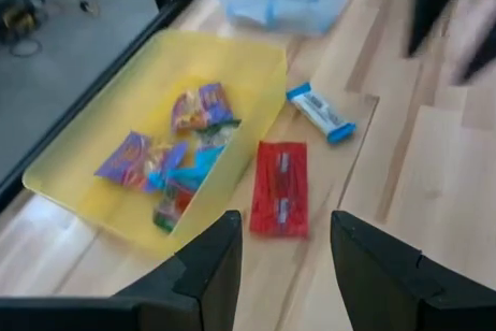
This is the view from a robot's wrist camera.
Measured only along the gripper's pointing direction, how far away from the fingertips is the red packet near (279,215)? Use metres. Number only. 0.198
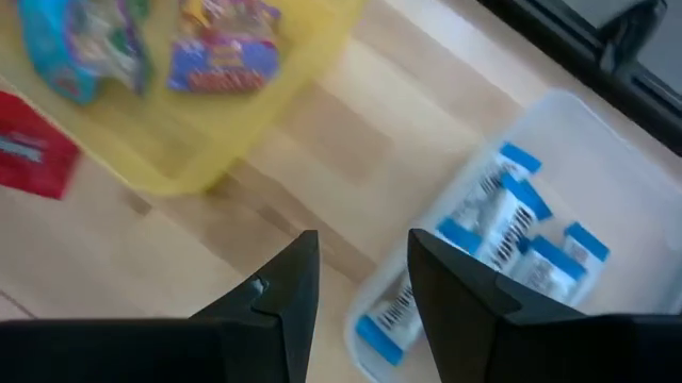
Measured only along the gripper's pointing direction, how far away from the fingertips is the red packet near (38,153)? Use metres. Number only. 0.104
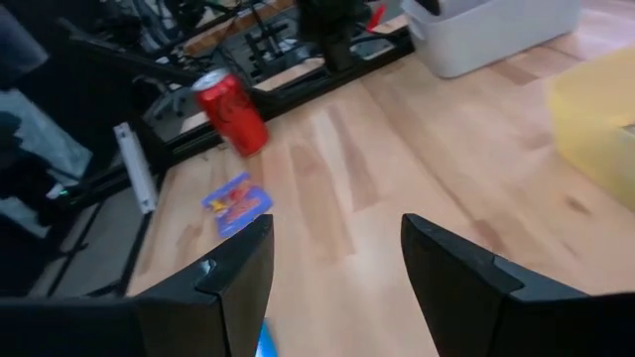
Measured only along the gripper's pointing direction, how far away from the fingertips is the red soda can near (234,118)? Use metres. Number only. 0.350
